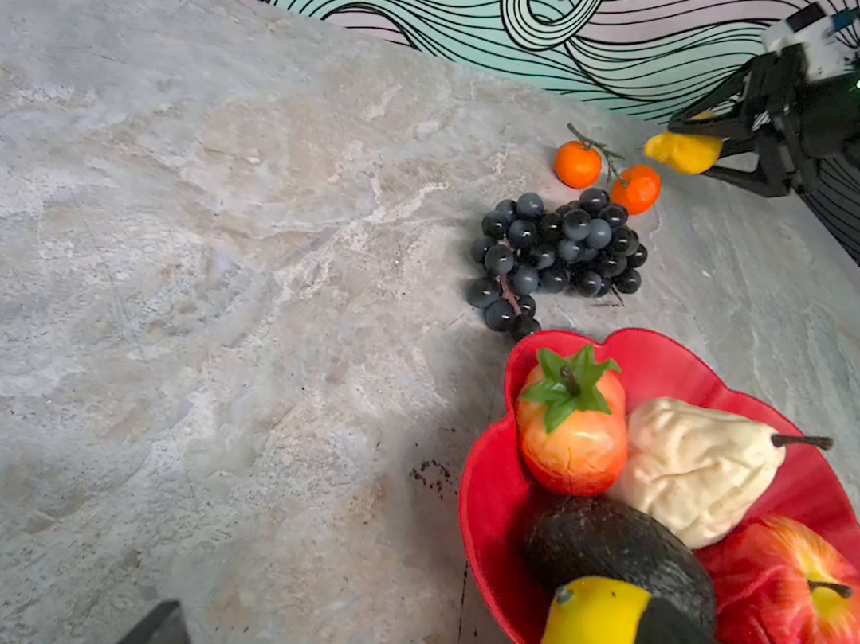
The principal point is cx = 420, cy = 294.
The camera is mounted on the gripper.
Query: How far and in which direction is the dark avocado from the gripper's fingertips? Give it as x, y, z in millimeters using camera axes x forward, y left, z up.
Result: (132, -75, -40)
